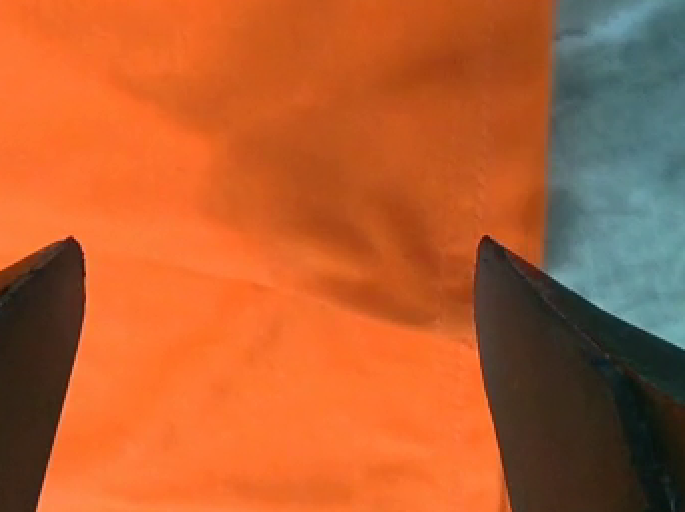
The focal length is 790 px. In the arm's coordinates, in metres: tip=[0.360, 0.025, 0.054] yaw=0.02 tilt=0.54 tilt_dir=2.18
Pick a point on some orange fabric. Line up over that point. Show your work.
Orange fabric: pixel (236, 51)
Going straight down, the gripper lands at: (328, 185)
Gap right in the image ~ -0.022 m
Gap up in the image ~ 0.027 m
Image right, in the arm's axes = (cos(yaw), sin(yaw)) = (cos(0.02), sin(0.02)) = (1.000, 0.020)
Image up, in the arm's axes = (-sin(yaw), cos(yaw)) = (-0.020, 1.000)
Move = gap right * image right + gap up * image up = -0.022 * (1.000, 0.020) + 0.027 * (-0.020, 1.000) = (-0.023, 0.027) m
Goal = tip + move = (0.360, 0.025) + (-0.023, 0.027) = (0.337, 0.052) m
Length of the move = sqrt((-0.023)**2 + 0.027**2) = 0.035 m
Lined up to begin with (within 0.02 m)? 0.035 >= 0.02, so no
